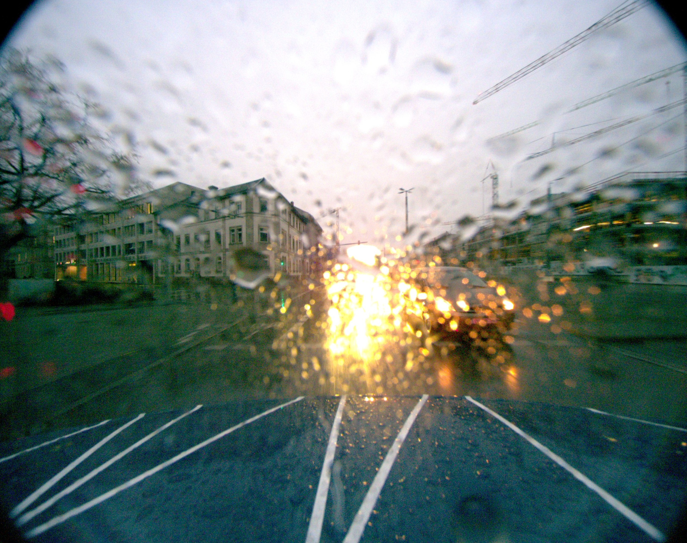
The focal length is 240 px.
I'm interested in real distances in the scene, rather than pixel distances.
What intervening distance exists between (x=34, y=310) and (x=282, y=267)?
2026 cm

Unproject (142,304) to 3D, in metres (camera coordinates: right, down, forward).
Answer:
(-10.99, 1.64, 13.10)

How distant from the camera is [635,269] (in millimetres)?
29347

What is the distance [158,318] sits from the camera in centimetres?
899

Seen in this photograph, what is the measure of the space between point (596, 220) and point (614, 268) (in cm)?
1986

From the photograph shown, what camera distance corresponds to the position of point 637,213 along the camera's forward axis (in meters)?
45.2

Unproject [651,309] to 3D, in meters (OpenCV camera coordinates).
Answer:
(9.75, 1.10, 7.66)

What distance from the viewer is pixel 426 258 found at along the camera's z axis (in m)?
30.8

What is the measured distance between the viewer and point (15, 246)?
62.8ft

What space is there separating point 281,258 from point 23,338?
955 inches

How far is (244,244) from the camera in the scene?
1241 inches

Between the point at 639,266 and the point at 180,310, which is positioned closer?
the point at 180,310

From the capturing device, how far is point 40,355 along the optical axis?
516 centimetres

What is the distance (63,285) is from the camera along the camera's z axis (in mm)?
17519

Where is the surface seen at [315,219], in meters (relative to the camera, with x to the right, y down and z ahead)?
(-7.29, -13.38, 59.61)

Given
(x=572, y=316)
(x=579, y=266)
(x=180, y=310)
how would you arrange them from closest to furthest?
(x=572, y=316)
(x=180, y=310)
(x=579, y=266)

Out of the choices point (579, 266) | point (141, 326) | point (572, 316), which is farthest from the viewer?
point (579, 266)

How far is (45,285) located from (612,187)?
7125 centimetres

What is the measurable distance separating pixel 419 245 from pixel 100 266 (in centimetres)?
6729

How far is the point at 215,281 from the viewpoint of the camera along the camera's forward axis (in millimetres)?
34762

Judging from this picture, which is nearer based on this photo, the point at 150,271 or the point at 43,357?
the point at 43,357

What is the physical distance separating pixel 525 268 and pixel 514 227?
101 ft

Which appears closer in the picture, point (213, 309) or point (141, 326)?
point (141, 326)
